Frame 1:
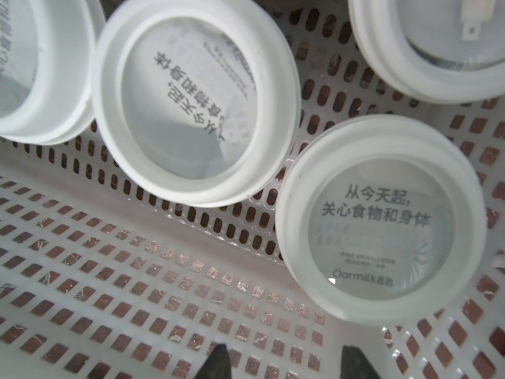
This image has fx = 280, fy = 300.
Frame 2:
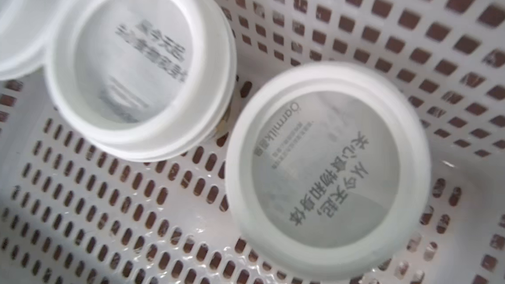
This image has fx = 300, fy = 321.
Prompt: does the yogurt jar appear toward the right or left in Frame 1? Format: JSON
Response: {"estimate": "right"}

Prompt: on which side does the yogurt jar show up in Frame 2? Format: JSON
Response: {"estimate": "right"}

